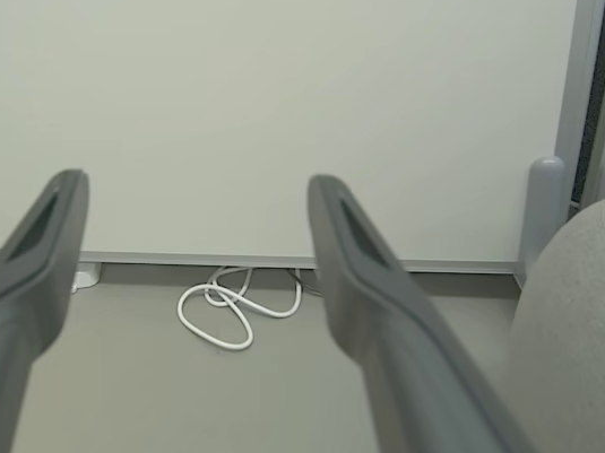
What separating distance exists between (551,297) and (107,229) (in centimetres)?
62.5

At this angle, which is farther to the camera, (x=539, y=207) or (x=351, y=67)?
(x=539, y=207)

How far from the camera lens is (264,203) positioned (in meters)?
0.80

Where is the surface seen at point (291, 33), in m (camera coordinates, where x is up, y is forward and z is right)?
(0.236, 0.665, -0.014)

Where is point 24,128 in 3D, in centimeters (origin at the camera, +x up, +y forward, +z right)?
(14.2, 75.4, -41.0)

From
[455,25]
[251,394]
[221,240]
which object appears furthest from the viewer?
[221,240]

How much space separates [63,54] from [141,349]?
1.432ft

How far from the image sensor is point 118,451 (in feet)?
2.19

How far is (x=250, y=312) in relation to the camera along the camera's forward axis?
87.2 centimetres

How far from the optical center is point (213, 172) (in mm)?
778

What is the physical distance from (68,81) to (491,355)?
0.68 meters

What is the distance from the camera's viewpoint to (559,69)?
2.232 ft

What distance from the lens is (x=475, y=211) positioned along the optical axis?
0.79 meters

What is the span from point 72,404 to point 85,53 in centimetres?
47.1

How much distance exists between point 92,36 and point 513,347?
595 millimetres

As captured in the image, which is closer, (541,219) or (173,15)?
(173,15)

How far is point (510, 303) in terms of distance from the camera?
2.910ft

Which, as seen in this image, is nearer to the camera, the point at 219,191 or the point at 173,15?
the point at 173,15

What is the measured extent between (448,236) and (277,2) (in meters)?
0.40

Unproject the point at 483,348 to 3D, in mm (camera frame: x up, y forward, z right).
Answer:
(-159, 806, 233)

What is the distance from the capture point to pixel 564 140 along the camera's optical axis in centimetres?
73.1

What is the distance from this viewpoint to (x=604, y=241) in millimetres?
441

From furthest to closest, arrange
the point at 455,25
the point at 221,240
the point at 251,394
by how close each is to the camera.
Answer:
the point at 221,240 → the point at 251,394 → the point at 455,25
